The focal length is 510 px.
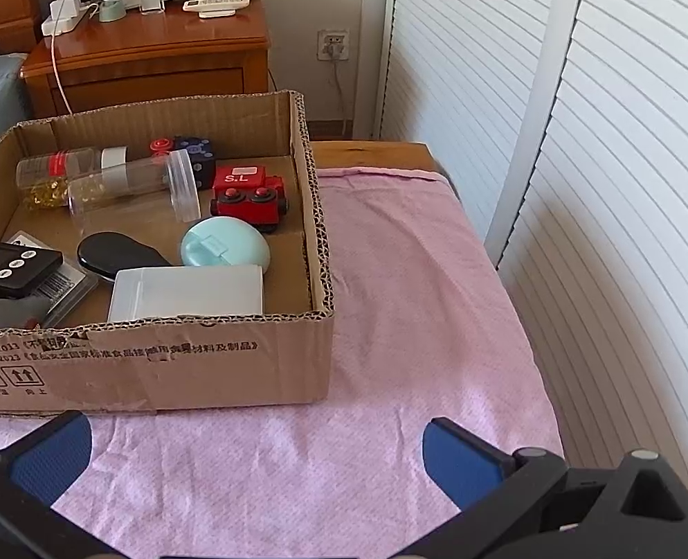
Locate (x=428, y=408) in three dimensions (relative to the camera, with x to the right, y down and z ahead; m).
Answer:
(0.050, 0.074, 0.293)

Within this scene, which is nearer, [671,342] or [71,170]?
[71,170]

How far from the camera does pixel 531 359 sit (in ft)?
1.078

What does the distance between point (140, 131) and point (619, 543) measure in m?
0.430

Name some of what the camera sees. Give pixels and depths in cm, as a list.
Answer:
- white box (186, 291): 26.5 cm
- red toy car (249, 195): 34.7 cm
- open cardboard box (138, 371): 23.8 cm
- black timer (5, 271): 27.1 cm
- mint case (223, 243): 31.3 cm

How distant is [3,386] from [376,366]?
219 mm

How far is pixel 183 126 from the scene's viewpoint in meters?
0.404

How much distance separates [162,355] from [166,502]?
0.265 feet

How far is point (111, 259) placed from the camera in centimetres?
30.2

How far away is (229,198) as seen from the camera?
0.342 m

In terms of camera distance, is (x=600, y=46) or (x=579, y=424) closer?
(x=600, y=46)

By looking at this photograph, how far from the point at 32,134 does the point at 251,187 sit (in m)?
0.211

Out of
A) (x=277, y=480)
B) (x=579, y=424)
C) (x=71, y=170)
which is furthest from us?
(x=579, y=424)

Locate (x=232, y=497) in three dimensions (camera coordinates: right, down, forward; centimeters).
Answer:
(-5.5, 11.3, 24.6)

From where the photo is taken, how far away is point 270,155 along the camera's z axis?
17.32 inches

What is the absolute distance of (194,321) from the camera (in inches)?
8.67

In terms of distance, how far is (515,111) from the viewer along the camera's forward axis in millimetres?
704

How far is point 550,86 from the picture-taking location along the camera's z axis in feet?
1.796
